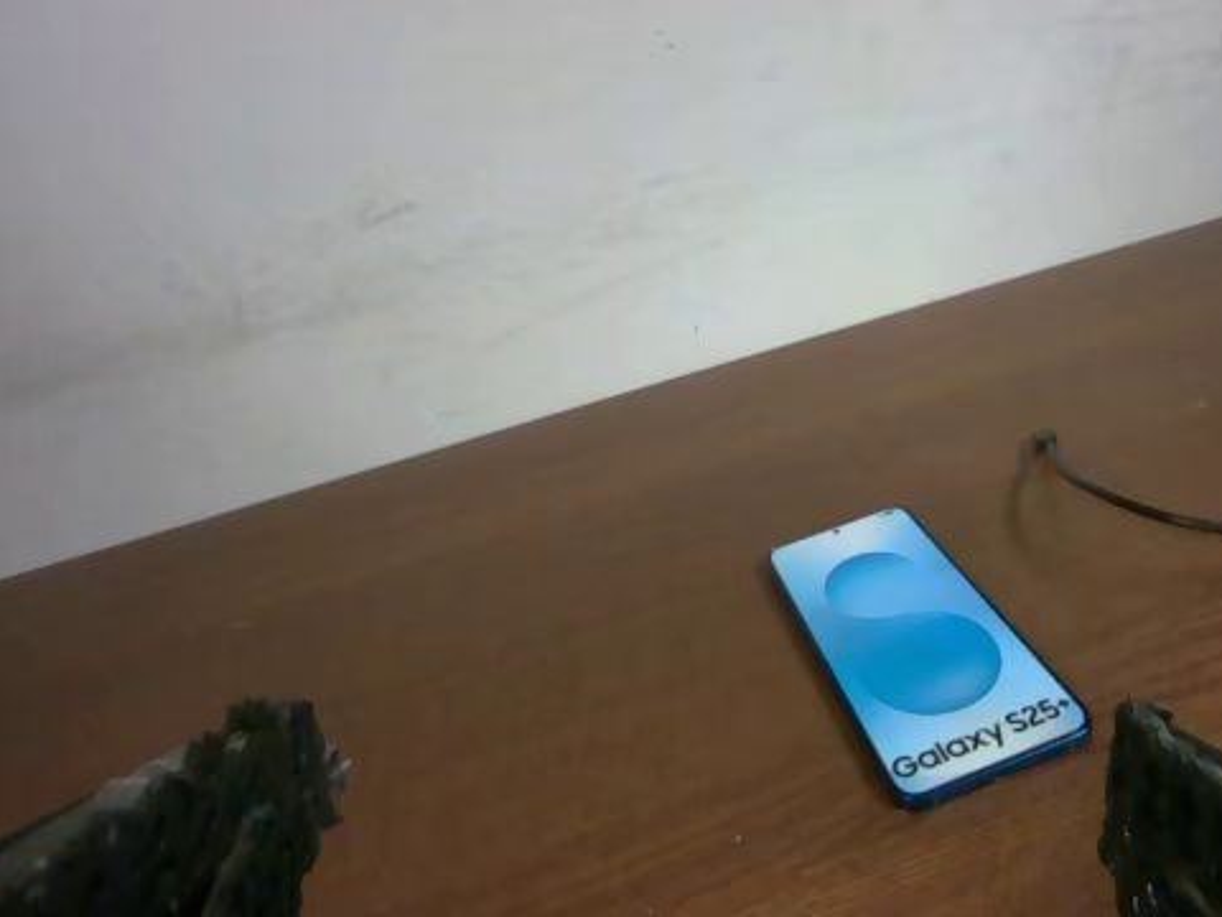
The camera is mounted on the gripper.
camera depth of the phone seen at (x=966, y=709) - 301 millimeters
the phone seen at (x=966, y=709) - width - 74 millimeters
